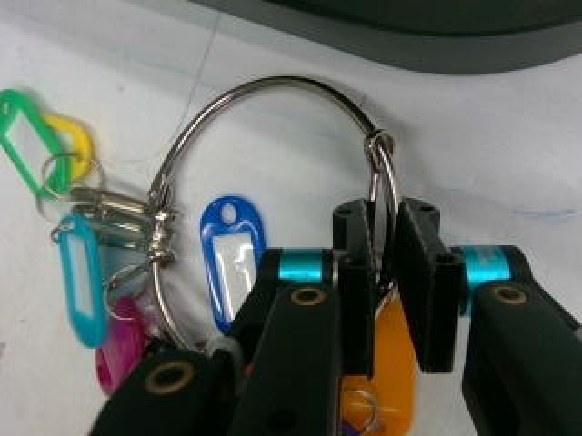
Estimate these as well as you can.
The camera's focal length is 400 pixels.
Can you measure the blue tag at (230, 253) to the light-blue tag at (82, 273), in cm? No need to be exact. about 6 cm
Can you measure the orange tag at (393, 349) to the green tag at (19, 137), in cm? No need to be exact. about 16 cm
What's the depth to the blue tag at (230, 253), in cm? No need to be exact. about 13 cm
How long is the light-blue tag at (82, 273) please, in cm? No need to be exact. about 5 cm
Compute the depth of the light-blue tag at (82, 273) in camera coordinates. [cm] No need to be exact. about 14 cm
